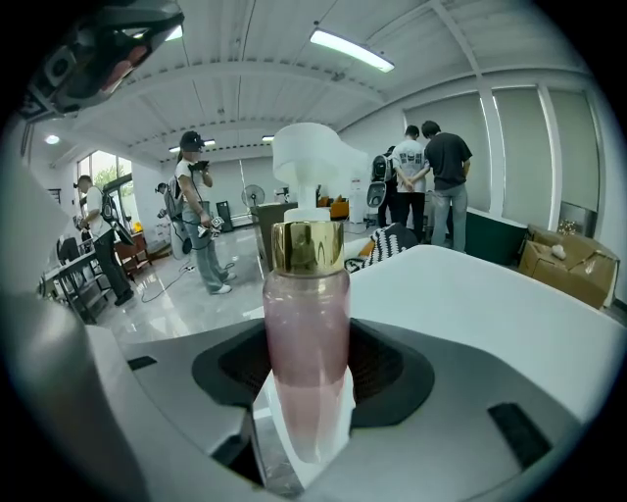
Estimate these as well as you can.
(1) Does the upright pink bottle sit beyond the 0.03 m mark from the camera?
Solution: yes
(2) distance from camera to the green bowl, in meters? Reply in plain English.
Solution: This photo doesn't show any green bowl.
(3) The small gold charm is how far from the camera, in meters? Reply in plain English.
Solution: This photo doesn't show any small gold charm.
